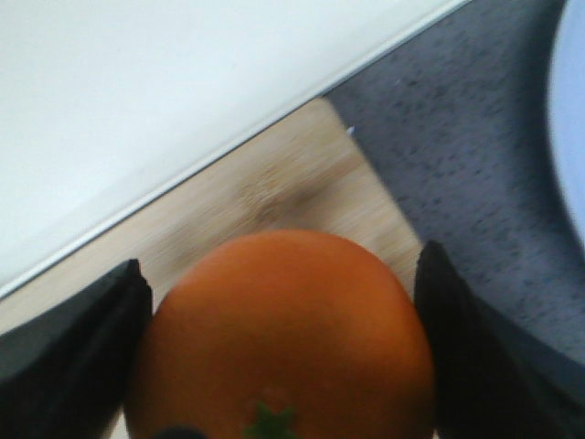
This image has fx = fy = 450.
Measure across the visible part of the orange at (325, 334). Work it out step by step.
Actual span: about 6.1 cm
Endpoints: (145, 334), (424, 334)
Span in pixels = 424 - 145 = 279 px
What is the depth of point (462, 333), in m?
0.089
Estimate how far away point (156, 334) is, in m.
0.096
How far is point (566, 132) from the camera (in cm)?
15.9
